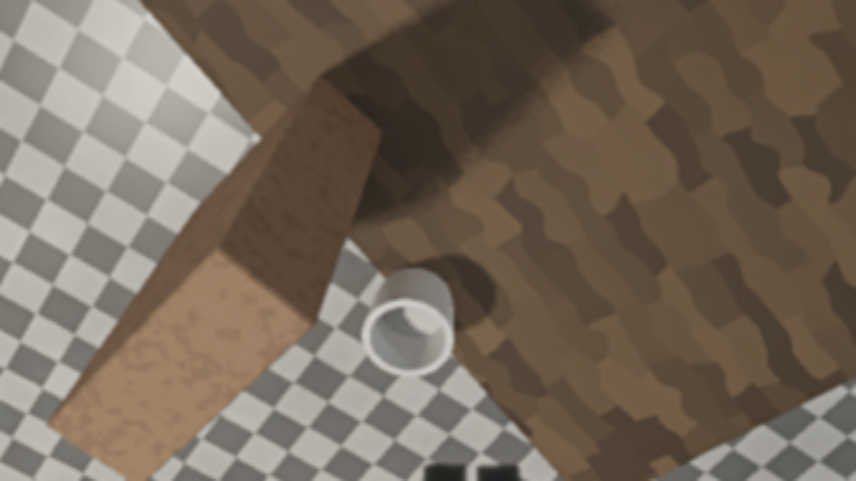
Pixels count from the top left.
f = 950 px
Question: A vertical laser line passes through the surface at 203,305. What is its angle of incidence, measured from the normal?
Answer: 0°

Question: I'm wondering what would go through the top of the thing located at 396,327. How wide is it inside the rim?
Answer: 28 mm

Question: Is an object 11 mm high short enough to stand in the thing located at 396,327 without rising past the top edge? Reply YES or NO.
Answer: YES

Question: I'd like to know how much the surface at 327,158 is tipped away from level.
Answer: 90°

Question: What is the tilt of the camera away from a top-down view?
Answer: 28°

